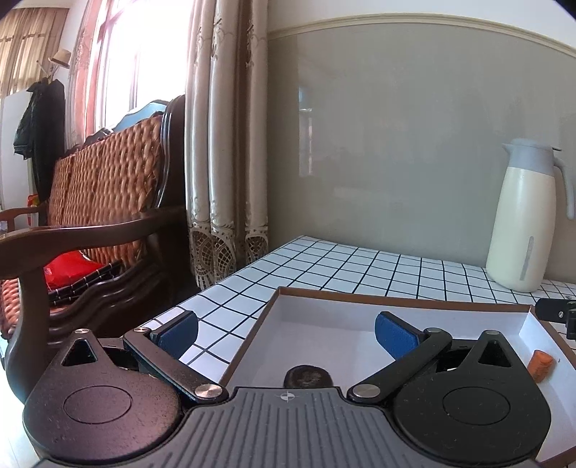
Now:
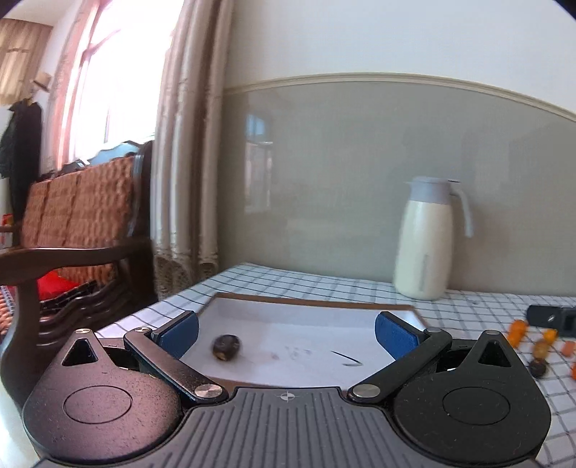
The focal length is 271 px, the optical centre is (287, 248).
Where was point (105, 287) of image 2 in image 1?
[131, 268]
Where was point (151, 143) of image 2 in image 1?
[182, 97]
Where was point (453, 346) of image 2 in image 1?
on the gripper
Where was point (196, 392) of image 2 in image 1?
on the gripper
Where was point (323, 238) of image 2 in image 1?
[400, 208]
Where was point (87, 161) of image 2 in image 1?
[112, 129]
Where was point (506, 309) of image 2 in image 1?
out of view
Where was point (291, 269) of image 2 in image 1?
[362, 245]
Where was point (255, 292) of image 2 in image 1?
[322, 279]
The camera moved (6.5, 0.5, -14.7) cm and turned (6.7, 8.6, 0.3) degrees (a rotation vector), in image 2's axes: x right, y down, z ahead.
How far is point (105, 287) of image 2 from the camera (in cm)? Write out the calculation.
Same point in image 1: (131, 268)
Lens distortion: too large to triangulate
Depth by eye: about 71.2 cm
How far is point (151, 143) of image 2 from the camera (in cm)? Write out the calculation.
Same point in image 1: (182, 97)
Lens distortion: too large to triangulate
Depth by eye: about 76.1 cm
